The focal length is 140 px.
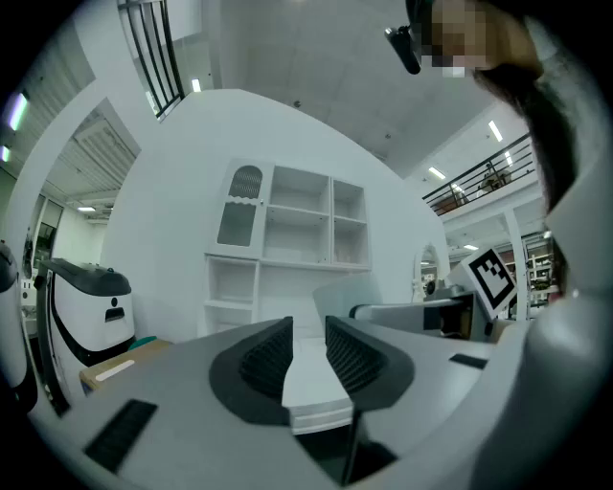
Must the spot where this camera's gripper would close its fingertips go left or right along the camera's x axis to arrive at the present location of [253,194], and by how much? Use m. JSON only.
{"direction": "left", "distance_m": 0.318}

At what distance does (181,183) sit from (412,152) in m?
5.60

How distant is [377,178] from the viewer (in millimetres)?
1431

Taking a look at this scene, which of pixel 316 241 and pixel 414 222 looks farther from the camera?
pixel 414 222

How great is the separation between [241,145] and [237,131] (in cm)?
25.1

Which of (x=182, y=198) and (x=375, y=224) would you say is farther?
(x=375, y=224)

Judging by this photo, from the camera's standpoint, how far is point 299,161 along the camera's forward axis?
3.984ft

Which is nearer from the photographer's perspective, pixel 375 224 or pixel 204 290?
pixel 204 290

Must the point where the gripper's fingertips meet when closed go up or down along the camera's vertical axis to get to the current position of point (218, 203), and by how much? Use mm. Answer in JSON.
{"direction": "up", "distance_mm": 289}

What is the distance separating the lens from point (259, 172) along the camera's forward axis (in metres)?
0.82

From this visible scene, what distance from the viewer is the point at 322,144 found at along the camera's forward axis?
1.35 metres

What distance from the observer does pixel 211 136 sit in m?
1.07

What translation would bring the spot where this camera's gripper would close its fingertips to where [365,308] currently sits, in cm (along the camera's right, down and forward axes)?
(4.2, 0.2, 0.4)

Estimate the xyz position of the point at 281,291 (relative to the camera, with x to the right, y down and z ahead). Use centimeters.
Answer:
(-17.3, 31.1, 93.6)

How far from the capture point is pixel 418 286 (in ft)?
4.00

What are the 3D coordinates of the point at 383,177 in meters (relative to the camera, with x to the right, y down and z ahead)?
(0.883, -0.782, 1.464)

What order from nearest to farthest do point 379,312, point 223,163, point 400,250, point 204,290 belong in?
point 379,312, point 204,290, point 223,163, point 400,250

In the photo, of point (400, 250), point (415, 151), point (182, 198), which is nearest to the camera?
point (182, 198)

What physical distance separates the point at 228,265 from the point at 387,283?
50.13 inches

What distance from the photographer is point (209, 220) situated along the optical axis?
0.91 m

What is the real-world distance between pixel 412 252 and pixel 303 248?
1.16 meters

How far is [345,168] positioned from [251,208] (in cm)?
105.9

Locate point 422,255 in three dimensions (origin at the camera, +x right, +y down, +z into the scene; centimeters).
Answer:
(126.1, 10.7, 132.6)

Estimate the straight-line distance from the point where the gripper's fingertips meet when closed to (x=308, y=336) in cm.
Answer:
98.4

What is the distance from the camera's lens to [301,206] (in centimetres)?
110.7

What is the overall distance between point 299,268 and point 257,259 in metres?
0.35

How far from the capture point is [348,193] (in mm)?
1090
